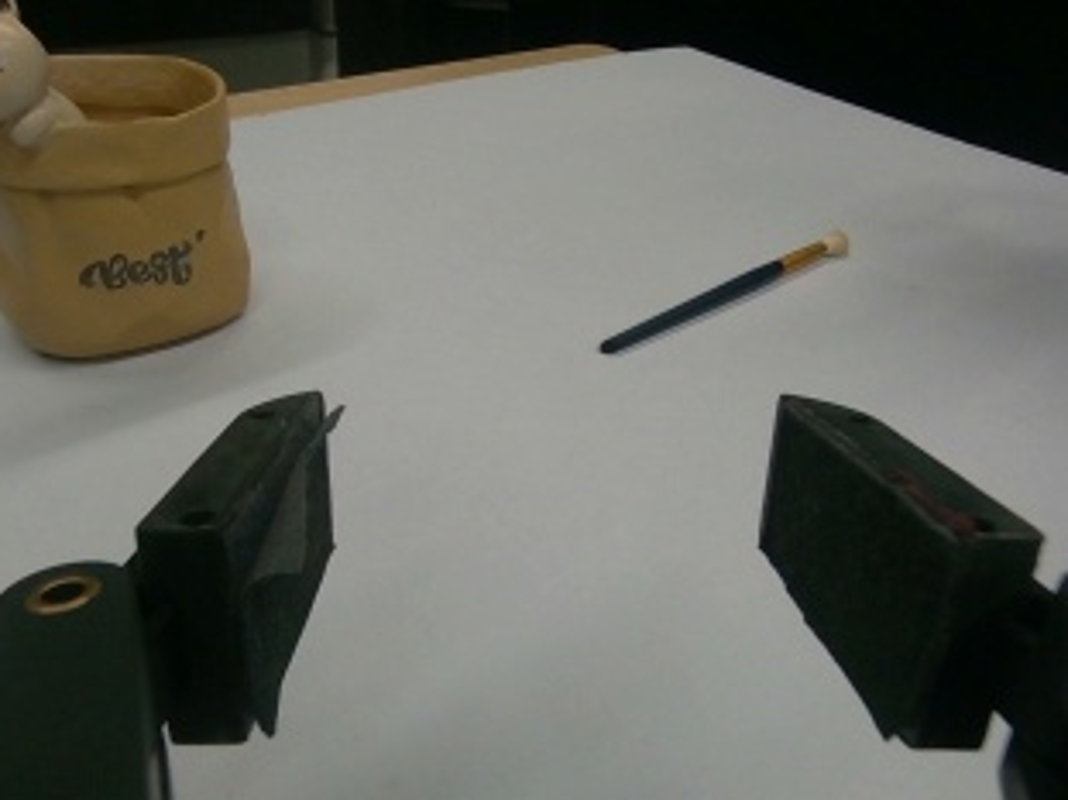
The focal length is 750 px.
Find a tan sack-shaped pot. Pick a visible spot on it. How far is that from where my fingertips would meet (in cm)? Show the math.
Where the fingertips would meet: at (541, 462), depth ≈ 11.4 cm
Tan sack-shaped pot: at (115, 259), depth ≈ 22.7 cm
Ahead = object depth − fingertip depth = 22.7 − 11.4 = 11.3 cm
Right of the fingertips ≈ -12.1 cm
Down from the fingertips ≈ -5.4 cm
Distance = √(ahead² + right² + down²) = √(11.3² + (-12.1)² + (-5.4)²) = 17.4 cm
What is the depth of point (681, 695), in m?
0.174
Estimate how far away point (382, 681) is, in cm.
17.0
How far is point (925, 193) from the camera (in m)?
0.432
